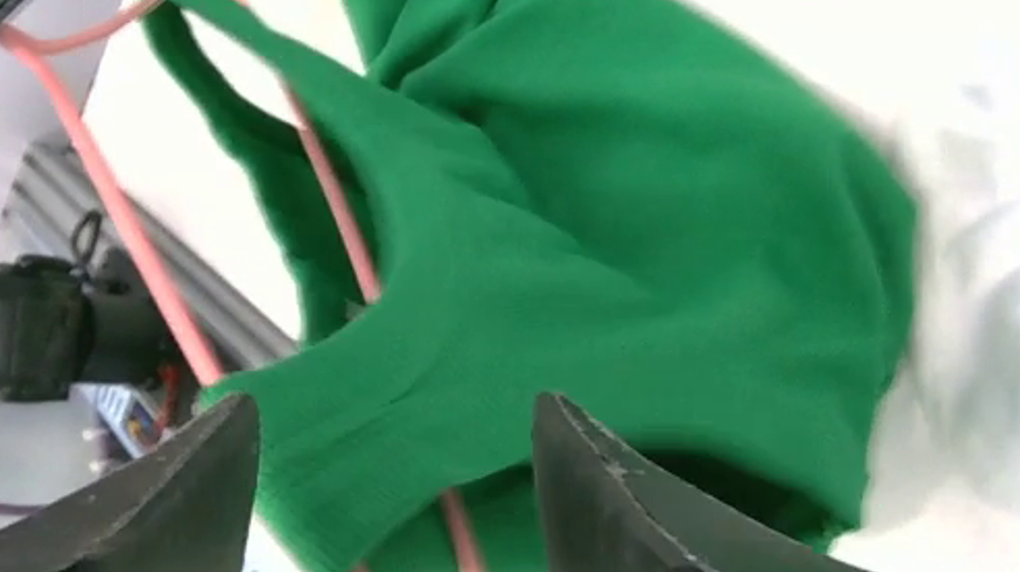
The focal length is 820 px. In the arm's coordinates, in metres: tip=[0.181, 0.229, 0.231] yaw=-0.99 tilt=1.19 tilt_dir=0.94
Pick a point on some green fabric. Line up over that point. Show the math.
Green fabric: at (625, 220)
Spot straight below the gripper: (765, 428)
Gap right in the image: about -0.041 m
Gap up in the image: about 0.084 m
Image right, in the arm's axes = (cos(yaw), sin(yaw)) = (cos(-0.99), sin(-0.99)) = (0.549, -0.836)
Image up, in the arm's axes = (-sin(yaw), cos(yaw)) = (0.836, 0.549)
Move = gap right * image right + gap up * image up = -0.041 * (0.549, -0.836) + 0.084 * (0.836, 0.549) = (0.048, 0.080) m
New position = tip + move = (0.181, 0.229) + (0.048, 0.080) = (0.229, 0.309) m
Distance to move = sqrt(0.048^2 + 0.080^2) = 0.093 m
Lined up before moving (within 0.02 m)? 0.093 >= 0.02, so no
